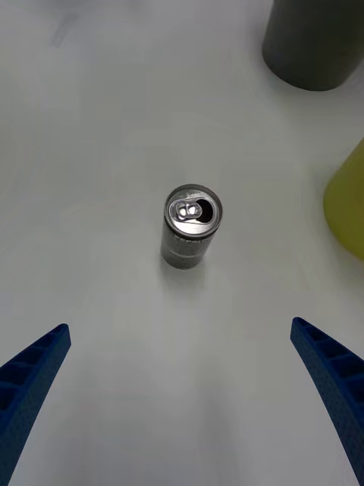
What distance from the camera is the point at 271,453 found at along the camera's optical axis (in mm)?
287

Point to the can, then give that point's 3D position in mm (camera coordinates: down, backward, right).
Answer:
(190,228), at (-14, -255, 10)

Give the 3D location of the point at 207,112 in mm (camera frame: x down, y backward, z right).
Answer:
(-193, -432, 43)

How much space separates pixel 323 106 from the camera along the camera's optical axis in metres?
0.465

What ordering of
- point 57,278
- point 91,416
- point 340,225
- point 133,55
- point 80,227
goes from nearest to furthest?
point 91,416 → point 57,278 → point 80,227 → point 340,225 → point 133,55

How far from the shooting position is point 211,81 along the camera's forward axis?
456mm

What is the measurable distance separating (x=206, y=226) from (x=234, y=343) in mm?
141

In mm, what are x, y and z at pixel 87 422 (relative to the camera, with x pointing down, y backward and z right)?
(164, -273, -85)

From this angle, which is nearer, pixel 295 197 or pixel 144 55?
pixel 295 197

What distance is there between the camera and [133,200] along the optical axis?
0.364 meters

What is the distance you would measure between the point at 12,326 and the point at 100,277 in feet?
0.319

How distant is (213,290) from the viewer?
33.8 centimetres

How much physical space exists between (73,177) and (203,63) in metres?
0.283

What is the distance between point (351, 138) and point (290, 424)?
0.402m

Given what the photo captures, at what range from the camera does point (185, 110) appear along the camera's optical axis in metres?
0.427

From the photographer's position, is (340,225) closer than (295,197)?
Yes

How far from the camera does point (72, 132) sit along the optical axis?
1.273 ft

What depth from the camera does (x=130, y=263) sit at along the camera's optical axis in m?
0.334
